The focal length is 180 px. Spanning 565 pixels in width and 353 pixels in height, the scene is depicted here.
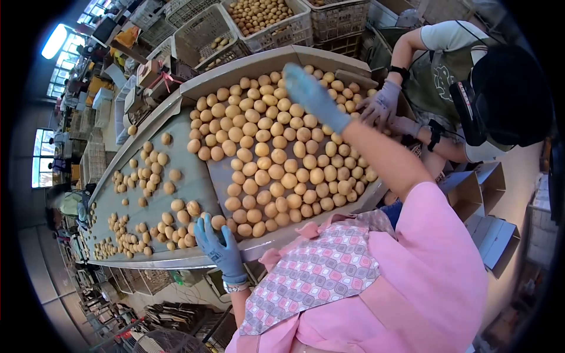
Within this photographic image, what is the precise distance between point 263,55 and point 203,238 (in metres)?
0.567

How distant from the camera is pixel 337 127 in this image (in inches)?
13.45

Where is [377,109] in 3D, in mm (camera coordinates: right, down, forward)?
(285, -224, 496)

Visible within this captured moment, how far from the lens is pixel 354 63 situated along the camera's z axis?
484mm

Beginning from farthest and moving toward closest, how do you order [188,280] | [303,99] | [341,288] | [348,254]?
1. [188,280]
2. [303,99]
3. [348,254]
4. [341,288]

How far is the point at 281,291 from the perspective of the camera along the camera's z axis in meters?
0.251

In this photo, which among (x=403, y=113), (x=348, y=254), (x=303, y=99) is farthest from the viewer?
(x=403, y=113)

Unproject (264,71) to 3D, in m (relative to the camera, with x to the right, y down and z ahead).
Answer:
(-0.081, -0.364, 0.522)

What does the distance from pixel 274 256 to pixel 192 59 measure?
47.09 inches

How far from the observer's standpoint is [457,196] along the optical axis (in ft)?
2.599

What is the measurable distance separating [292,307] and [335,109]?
36.1 cm

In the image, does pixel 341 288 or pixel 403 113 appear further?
pixel 403 113

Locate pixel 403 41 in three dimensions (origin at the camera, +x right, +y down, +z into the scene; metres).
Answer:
(0.371, -0.445, 0.360)

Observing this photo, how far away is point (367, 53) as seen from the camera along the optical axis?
884mm

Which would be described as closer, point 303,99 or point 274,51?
point 303,99

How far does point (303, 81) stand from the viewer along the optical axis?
0.338m

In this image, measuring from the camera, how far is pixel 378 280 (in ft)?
0.562

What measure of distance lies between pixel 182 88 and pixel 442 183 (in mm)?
1560

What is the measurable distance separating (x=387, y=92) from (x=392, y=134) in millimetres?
155

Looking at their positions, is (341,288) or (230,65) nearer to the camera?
(341,288)

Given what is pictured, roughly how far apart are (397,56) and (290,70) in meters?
0.372

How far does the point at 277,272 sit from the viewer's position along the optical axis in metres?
0.307

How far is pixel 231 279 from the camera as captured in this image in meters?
0.395
